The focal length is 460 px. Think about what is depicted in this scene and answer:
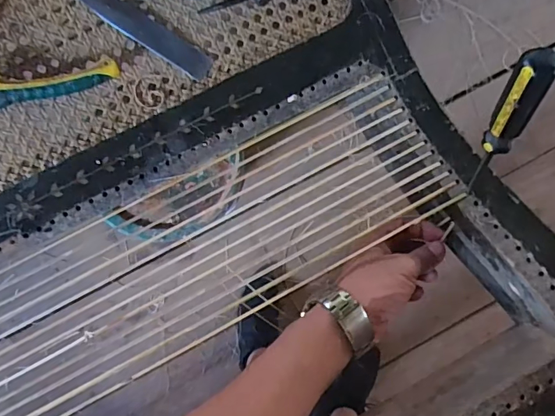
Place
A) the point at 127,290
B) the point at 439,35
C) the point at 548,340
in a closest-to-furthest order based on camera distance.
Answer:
the point at 548,340
the point at 127,290
the point at 439,35

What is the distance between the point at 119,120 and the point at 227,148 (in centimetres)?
9.9

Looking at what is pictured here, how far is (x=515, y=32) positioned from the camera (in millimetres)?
1243

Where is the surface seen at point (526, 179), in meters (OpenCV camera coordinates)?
(0.717, -0.082, 1.333)

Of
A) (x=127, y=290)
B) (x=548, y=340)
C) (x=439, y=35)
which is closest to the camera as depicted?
(x=548, y=340)

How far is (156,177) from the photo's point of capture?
41.7 centimetres

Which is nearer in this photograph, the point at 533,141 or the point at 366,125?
the point at 366,125

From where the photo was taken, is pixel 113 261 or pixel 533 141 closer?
pixel 113 261

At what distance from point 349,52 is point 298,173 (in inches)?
4.89

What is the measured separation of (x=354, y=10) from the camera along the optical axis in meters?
0.430

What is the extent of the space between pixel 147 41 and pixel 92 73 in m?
0.057

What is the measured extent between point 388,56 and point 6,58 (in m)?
0.340

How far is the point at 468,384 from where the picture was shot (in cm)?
35.8

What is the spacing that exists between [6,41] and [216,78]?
178 millimetres

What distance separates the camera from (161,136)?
414mm

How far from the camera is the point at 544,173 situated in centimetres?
133.2

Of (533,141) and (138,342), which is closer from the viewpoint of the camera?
(138,342)

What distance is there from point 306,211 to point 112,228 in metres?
0.177

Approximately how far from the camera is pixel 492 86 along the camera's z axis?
4.031 ft

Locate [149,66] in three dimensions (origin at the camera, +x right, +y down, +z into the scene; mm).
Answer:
(-113, -125, 406)

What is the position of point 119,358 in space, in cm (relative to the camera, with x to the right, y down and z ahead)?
(-13.3, 12.6, 38.2)

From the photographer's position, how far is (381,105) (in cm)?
44.2

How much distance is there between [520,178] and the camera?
52.52 inches
